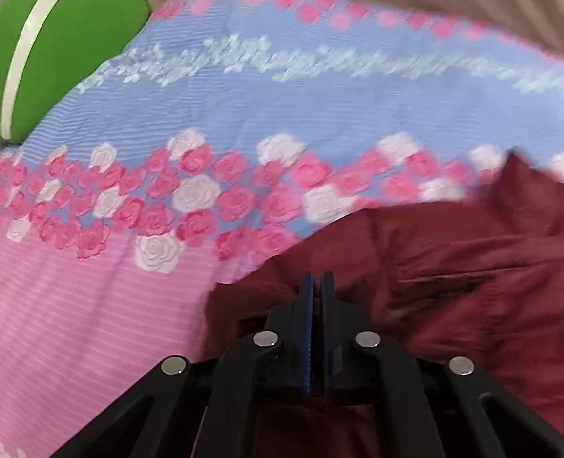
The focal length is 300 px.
Q1. Find the distance between pixel (157, 278) and the camera. Answer in a sentence.
A1. The camera is separated from pixel (157, 278) by 16.7 cm.

Q2. What depth would a depth sensor at the camera report for pixel (173, 301)? Answer in a sentence.
A2. From the lens, pixel (173, 301) is about 15.7 cm away.

Q3. How far is pixel (521, 2) from pixel (124, 32)? Answer in a sentence.
A3. The distance separating pixel (521, 2) and pixel (124, 32) is roughly 55.9 cm.

Q4. Give me the depth of pixel (521, 2). Answer in a sentence.
A4. The camera depth at pixel (521, 2) is 21.8 cm.

Q5. What's the camera's distance to pixel (124, 32)? Answer in a sentence.
A5. From the viewpoint of this photo, pixel (124, 32) is 30.7 cm away.

Q6. Which is farther out, pixel (403, 275) or pixel (159, 158)? Answer in a sentence.
A6. Comparing how far pixel (403, 275) and pixel (159, 158) are from the camera, the farther is pixel (159, 158).

Q7. If you measured straight from pixel (157, 278) to pixel (59, 224) with a ruler, what would you get? Answer in a sentence.
A7. Measured in 3D, the distance from pixel (157, 278) to pixel (59, 224) is 12.4 cm.

